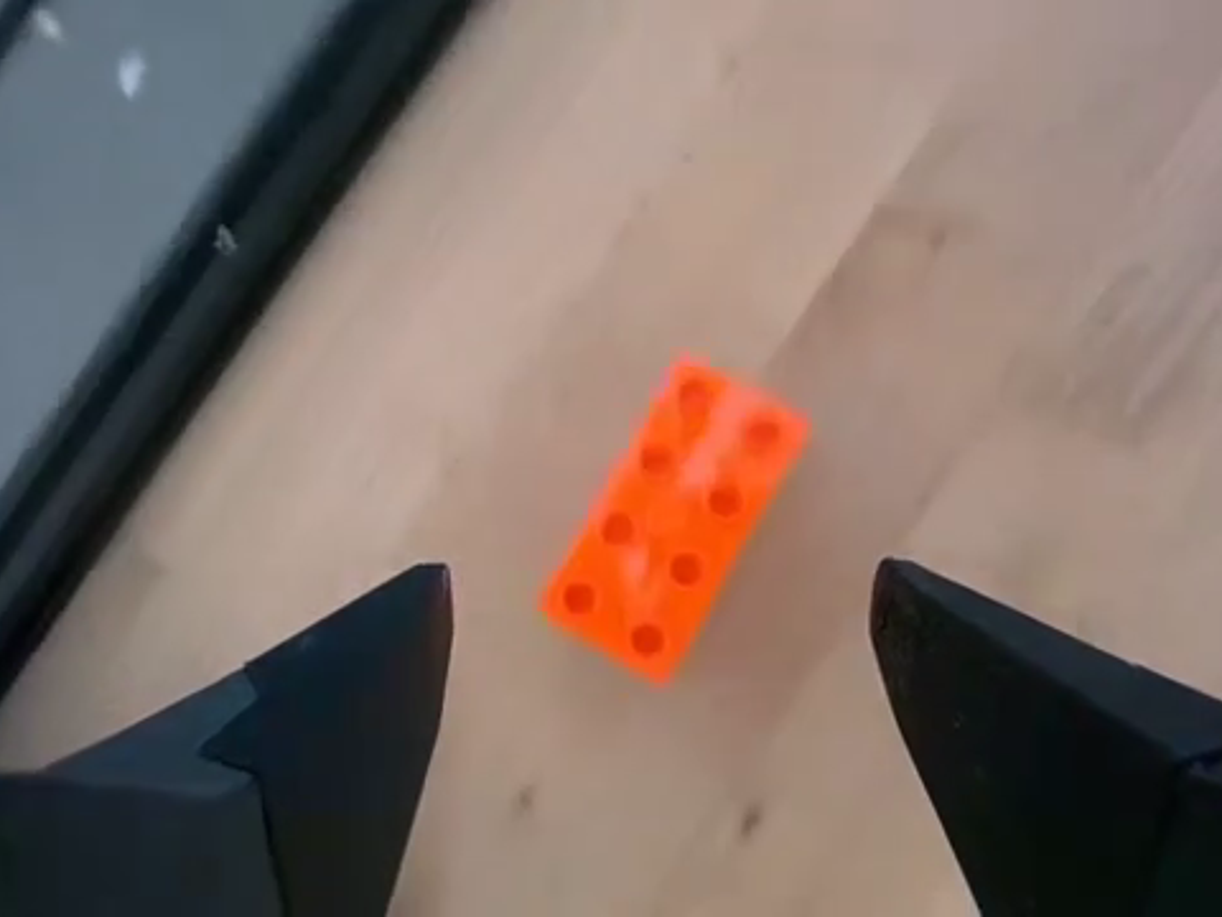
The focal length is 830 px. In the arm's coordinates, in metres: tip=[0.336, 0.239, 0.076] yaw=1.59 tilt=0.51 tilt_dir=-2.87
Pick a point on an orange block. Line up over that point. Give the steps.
Orange block: at (678, 518)
Going straight down, the gripper lands at: (685, 601)
Offset right in the image ~ -0.001 m
Offset up in the image ~ 0.016 m
Image right, in the arm's axes = (cos(yaw), sin(yaw)) = (cos(1.59), sin(1.59)) = (-0.019, 1.000)
Image up, in the arm's axes = (-sin(yaw), cos(yaw)) = (-1.000, -0.019)
Move = offset right * image right + offset up * image up = -0.001 * (-0.019, 1.000) + 0.016 * (-1.000, -0.019) = (-0.016, -0.001) m
Goal = tip + move = (0.336, 0.239) + (-0.016, -0.001) = (0.320, 0.238) m
Length of the move = sqrt((-0.016)**2 + (-0.001)**2) = 0.016 m
Lined up before moving (within 0.02 m)? 0.016 < 0.02, so yes
